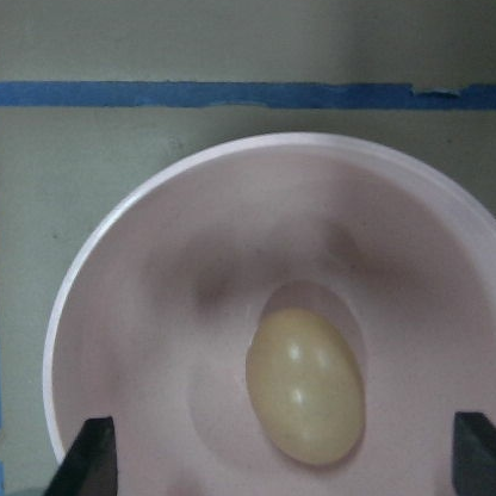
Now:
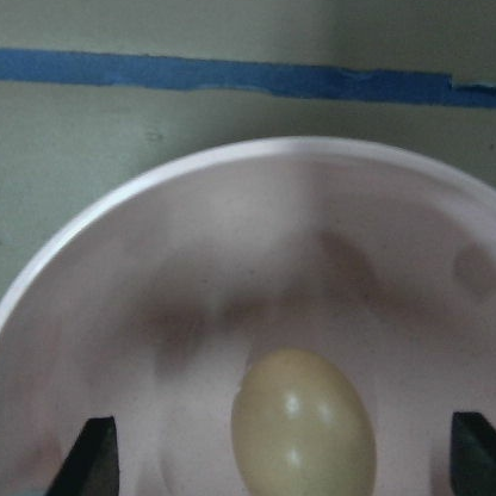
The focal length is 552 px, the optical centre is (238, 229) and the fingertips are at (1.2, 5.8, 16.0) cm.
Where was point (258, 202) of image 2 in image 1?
[260, 190]
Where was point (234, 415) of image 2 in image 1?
[248, 365]
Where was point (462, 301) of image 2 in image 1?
[428, 267]
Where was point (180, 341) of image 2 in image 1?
[203, 308]
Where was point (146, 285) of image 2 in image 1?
[173, 264]
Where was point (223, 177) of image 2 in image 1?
[231, 170]
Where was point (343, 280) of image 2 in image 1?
[333, 253]
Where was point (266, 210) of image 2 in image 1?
[267, 196]
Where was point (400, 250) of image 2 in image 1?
[375, 225]
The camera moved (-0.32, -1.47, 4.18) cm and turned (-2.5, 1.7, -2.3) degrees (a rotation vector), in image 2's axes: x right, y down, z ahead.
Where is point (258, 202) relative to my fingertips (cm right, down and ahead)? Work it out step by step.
In image 1: (260, 190)
Lens distortion: small
With the camera's turn undone = (260, 190) rotated by (2.5, -1.7, 2.3) degrees = (246, 166)
Parallax in y = 166 - 202 = -36 px
Pixels from centre = 166 - 229 = -63 px
Depth = (focal length * move down - pixels from centre * move ahead) / parallax = (552 * (-1.47) - (-63) * 4.18) / (-36) = (-811.44 - (-263.34)) / (-36) = -548.1 / (-36) = 15.2 cm
Right of the camera = (x - centre x) * depth / focal length = (258 - 238) * 15.2 / 552 = 0.6 cm
Down from the camera = (y - centre y) * depth / focal length = (202 - 229) * 15.2 / 552 = -0.7 cm
From the fingertips = (right, down, depth) - fingertips = (0.6, -0.7, 15.2) - (1.2, 5.8, 16.0) = (-0.6, -6.5, -0.8) cm
Between the fingers? no
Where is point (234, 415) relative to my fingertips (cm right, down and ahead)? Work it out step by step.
In image 1: (248, 365)
Lens distortion: small
With the camera's turn undone = (248, 365) rotated by (2.5, -1.7, 2.3) degrees = (227, 340)
Parallax in y = 340 - 415 = -75 px
Pixels from centre = 340 - 229 = 111 px
Depth = (focal length * move down - pixels from centre * move ahead) / parallax = (552 * (-1.47) - 111 * 4.18) / (-75) = (-811.44 - 463.98) / (-75) = -1275.42 / (-75) = 17.0 cm
Right of the camera = (x - centre x) * depth / focal length = (234 - 238) * 17.0 / 552 = -0.1 cm
Down from the camera = (y - centre y) * depth / focal length = (415 - 229) * 17.0 / 552 = 5.7 cm
From the fingertips = (right, down, depth) - fingertips = (-0.1, 5.7, 17.0) - (1.2, 5.8, 16.0) = (-1.3, -0.1, 1.0) cm
Between the fingers? maybe
